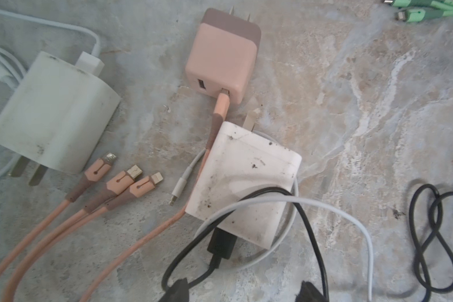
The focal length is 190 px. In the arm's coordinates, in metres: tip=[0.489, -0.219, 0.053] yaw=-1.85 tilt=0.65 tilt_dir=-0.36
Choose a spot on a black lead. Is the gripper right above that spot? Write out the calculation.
Black lead: at (220, 244)
Spot straight below the gripper: (238, 266)
Error right in the picture ≈ -0.012 m
Error up in the picture ≈ 0.016 m
Picture right, in the arm's axes = (cos(yaw), sin(yaw)) = (cos(-1.85), sin(-1.85)) = (-0.276, -0.961)
Picture up, in the arm's axes = (-sin(yaw), cos(yaw)) = (0.961, -0.276)
Move = error right × picture right + error up × picture up = -0.012 × (-0.276, -0.961) + 0.016 × (0.961, -0.276) = (0.019, 0.007) m
Target = tip + move = (0.489, -0.219) + (0.019, 0.007) = (0.508, -0.212) m
Distance to move = √(0.019² + 0.007²) = 0.02025 m
Lined up (within 0.02 m)? 0.02025 ≥ 0.02, so no
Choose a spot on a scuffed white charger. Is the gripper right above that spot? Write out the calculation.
Scuffed white charger: at (243, 173)
Spot straight below the gripper: (238, 266)
Error right in the picture ≈ 0.001 m
Error up in the picture ≈ 0.055 m
Picture right, in the arm's axes = (cos(yaw), sin(yaw)) = (cos(-1.85), sin(-1.85)) = (-0.276, -0.961)
Picture up, in the arm's axes = (-sin(yaw), cos(yaw)) = (0.961, -0.276)
Move = error right × picture right + error up × picture up = 0.001 × (-0.276, -0.961) + 0.055 × (0.961, -0.276) = (0.053, -0.016) m
Target = tip + move = (0.489, -0.219) + (0.053, -0.016) = (0.542, -0.235) m
Distance to move = √(0.053² + (-0.016)²) = 0.055 m
Lined up (within 0.02 m)? 0.055 ≥ 0.02, so no
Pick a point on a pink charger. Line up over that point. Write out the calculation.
Pink charger: at (223, 53)
Spot straight below the gripper: (238, 266)
Error right in the picture ≈ -0.012 m
Error up in the picture ≈ 0.132 m
Picture right, in the arm's axes = (cos(yaw), sin(yaw)) = (cos(-1.85), sin(-1.85)) = (-0.276, -0.961)
Picture up, in the arm's axes = (-sin(yaw), cos(yaw)) = (0.961, -0.276)
Move = error right × picture right + error up × picture up = -0.012 × (-0.276, -0.961) + 0.132 × (0.961, -0.276) = (0.130, -0.025) m
Target = tip + move = (0.489, -0.219) + (0.130, -0.025) = (0.619, -0.244) m
Distance to move = √(0.130² + (-0.025)²) = 0.132 m
Lined up already (within 0.02 m)? 0.132 ≥ 0.02, so no
